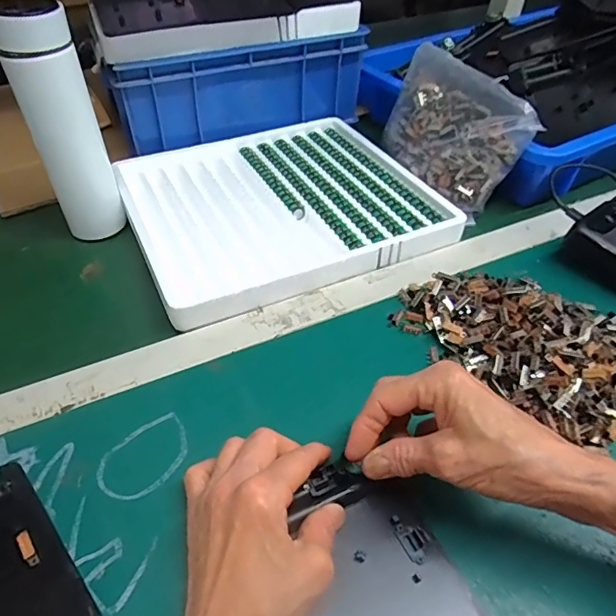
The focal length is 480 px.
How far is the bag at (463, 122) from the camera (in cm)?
54.8
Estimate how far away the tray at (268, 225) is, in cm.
54.9
